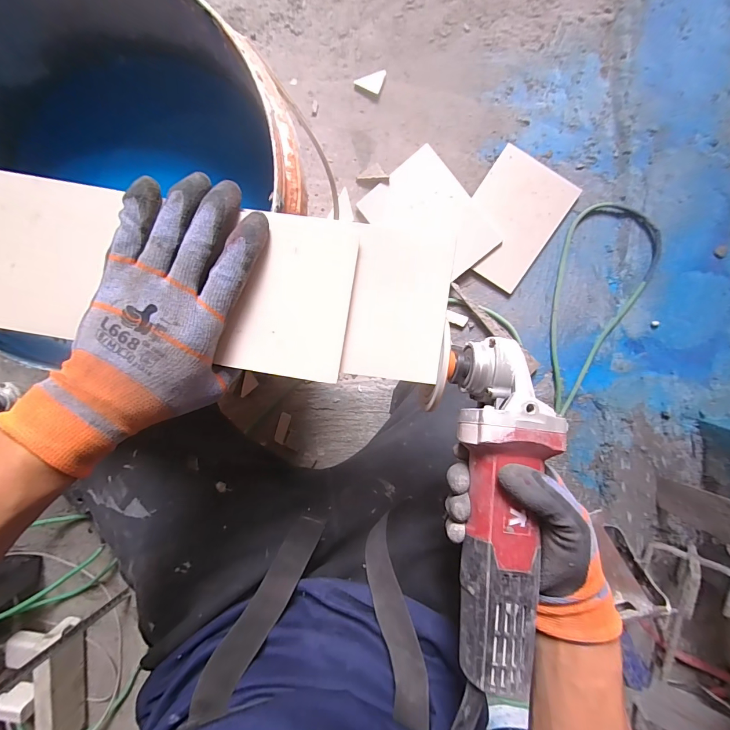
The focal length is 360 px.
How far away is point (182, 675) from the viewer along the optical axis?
326mm

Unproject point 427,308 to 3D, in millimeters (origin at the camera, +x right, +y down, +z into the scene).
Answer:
(45, -41, 265)

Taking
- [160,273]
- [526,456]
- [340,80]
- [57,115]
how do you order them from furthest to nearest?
[340,80] → [57,115] → [526,456] → [160,273]

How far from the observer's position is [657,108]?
564 millimetres

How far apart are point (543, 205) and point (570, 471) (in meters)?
0.45

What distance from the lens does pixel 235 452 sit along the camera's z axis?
0.42 meters

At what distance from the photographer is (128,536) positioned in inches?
14.22

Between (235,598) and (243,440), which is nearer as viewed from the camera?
(235,598)

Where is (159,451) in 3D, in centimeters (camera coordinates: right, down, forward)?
(-21.7, 9.1, 38.5)

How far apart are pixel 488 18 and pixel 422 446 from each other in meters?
0.66

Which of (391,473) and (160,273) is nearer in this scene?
(160,273)

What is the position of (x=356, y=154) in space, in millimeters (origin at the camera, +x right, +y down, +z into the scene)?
(-15, -342, 594)

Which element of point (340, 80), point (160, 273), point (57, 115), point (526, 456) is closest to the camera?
point (160, 273)

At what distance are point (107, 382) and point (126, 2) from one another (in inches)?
11.75

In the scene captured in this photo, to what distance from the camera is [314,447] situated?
0.64 m

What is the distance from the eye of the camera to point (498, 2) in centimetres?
56.2

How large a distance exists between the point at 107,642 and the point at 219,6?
114.0 centimetres

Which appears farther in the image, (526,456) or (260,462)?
(260,462)

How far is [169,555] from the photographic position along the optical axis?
360 millimetres

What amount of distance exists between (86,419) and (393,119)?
601 mm

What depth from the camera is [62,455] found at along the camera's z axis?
20.7 cm

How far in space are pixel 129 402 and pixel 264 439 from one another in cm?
42.9

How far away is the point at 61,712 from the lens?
64.3 centimetres
